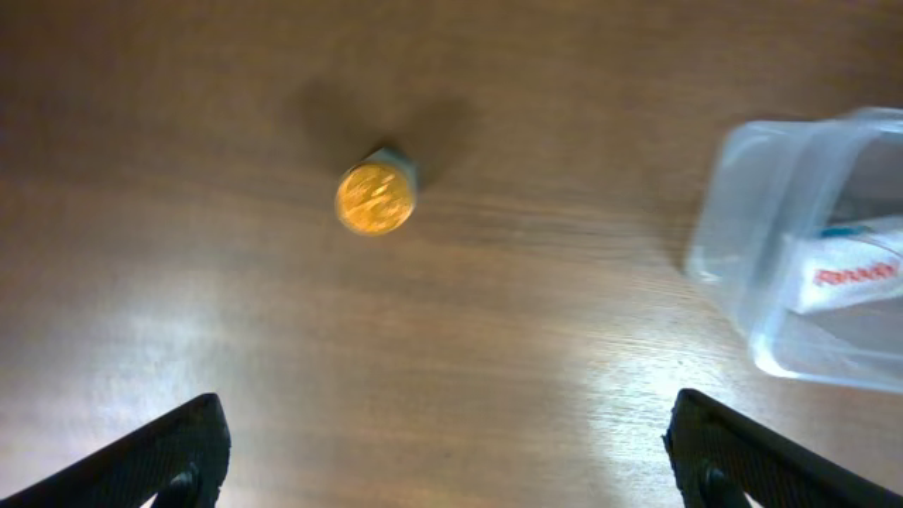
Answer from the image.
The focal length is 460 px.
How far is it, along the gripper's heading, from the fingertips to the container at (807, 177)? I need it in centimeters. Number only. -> 13.0
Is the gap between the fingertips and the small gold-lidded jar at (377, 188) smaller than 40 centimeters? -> Yes.
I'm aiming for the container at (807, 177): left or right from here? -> right
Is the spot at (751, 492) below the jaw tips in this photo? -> Yes.
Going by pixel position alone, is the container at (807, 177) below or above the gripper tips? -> Above.
